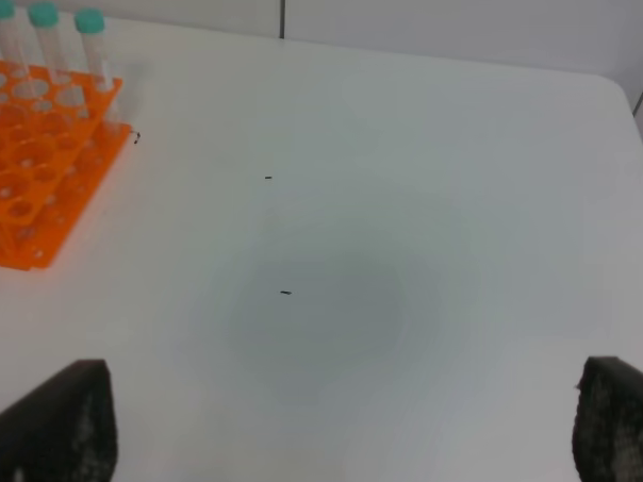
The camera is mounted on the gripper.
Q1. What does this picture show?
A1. A mostly bare white tabletop with an orange rack holding clear, green-capped tubes at the upper left, and dark gripper fingers at the lower corners.

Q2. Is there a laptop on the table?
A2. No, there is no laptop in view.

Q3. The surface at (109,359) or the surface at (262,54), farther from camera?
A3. the surface at (262,54)

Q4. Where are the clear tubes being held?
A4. In the orange rack

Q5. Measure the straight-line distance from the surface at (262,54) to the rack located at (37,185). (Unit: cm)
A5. ~29.5 cm

